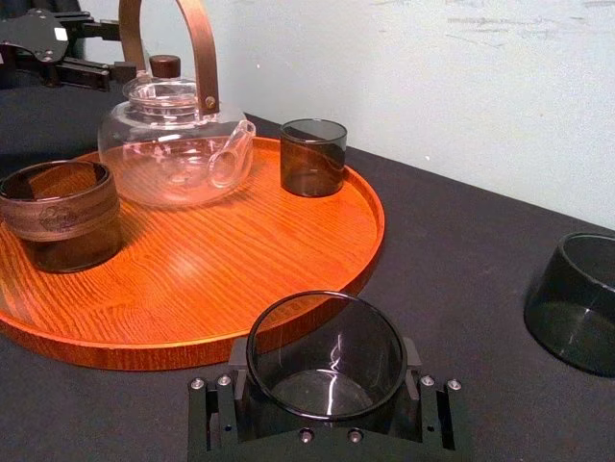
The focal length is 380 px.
Could you tell me the width of the smoked cup at (313, 157) (centimeters)?
~6.4 centimeters
depth of the banded cup at (59, 214)
Measure in centimeters.
~23.7 centimeters
The spare cup at (575, 298) is how far from the camera (centimeters)?
~21.2 centimeters
Along the viewing direction, how far away is the smoked cup at (313, 157) (centimeters)?
~35.8 centimeters
